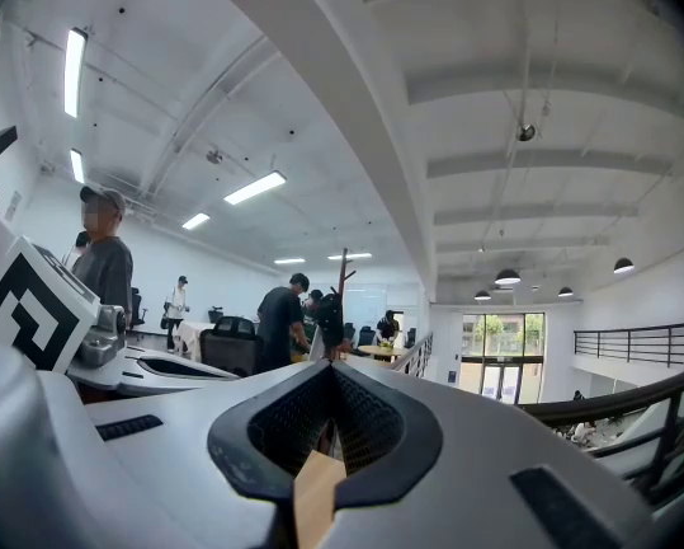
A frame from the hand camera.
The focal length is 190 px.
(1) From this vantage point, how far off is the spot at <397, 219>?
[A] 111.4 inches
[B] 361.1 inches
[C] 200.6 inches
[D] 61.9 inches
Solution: D
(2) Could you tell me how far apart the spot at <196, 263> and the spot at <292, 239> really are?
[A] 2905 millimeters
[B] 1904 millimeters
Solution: A
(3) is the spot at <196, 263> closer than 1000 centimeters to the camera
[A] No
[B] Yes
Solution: B
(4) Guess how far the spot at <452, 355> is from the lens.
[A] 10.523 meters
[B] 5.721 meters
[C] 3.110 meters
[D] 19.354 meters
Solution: B
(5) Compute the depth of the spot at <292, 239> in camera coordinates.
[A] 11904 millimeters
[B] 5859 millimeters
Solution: B
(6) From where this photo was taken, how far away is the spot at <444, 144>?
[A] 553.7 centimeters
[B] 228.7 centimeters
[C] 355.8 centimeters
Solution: B
